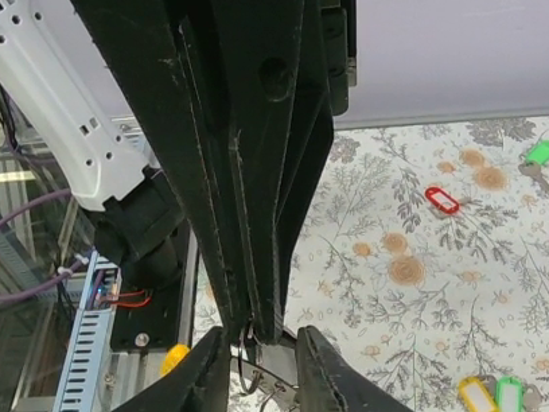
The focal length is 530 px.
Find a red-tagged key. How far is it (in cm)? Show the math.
Location: (437, 195)
Endpoints: (427, 188), (456, 212)
Apparent span = √((456 - 427)² + (212 - 188)²) = 38 px
Actual span ≈ 4.7 cm
Distance from the camera = focal length · actual span / apparent span = 530 · 4.7 / 38 = 65.6 cm
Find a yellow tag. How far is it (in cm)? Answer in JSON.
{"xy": [479, 401], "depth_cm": 48.0}
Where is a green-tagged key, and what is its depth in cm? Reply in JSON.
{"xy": [509, 388], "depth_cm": 48.6}
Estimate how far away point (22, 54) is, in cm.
39.0
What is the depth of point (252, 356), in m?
0.165
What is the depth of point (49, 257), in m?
0.639
